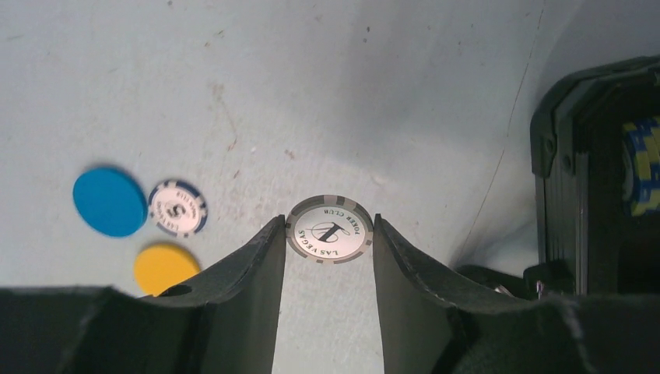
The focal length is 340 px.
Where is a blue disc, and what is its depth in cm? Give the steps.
Position in the image: (108, 196)
Endpoints: (83, 174), (137, 228)
Size in pixels = √((137 - 83)² + (228 - 174)²) = 76 px
True size ≈ 4.9 cm
Distance = focal length · true size / size in pixels = 340 · 4.9 / 76 = 21.9 cm
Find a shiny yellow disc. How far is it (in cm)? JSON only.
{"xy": [166, 265], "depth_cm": 23.7}
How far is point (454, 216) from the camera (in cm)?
20.6
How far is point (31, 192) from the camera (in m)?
0.233
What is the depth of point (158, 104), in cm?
20.0
